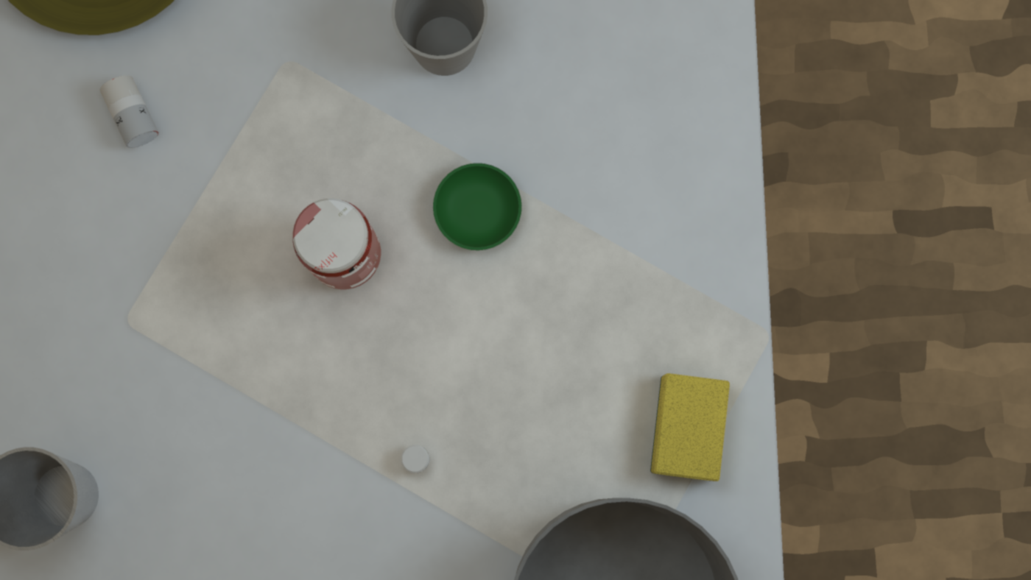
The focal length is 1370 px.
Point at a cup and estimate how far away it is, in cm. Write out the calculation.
Location: (42, 497)
Edges: (49, 452), (49, 543)
Apparent size = 543 - 452 = 91 px
Real size ≈ 8.1 cm
Depth = focal length · real size / apparent size = 1370 · 8.1 / 91 = 121.9 cm
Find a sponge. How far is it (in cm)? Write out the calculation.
Location: (690, 427)
Edges: (684, 477), (696, 377)
Apparent size = √((696 - 684)² + (477 - 377)²) = 101 px
Real size ≈ 9.2 cm
Depth = focal length · real size / apparent size = 1370 · 9.2 / 101 = 124.8 cm
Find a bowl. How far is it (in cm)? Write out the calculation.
Location: (477, 206)
Edges: (433, 206), (521, 206)
Apparent size = 521 - 433 = 88 px
Real size ≈ 8.4 cm
Depth = focal length · real size / apparent size = 1370 · 8.4 / 88 = 130.8 cm
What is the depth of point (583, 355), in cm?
130.1
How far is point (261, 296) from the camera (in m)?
1.306
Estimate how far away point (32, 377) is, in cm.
129.7
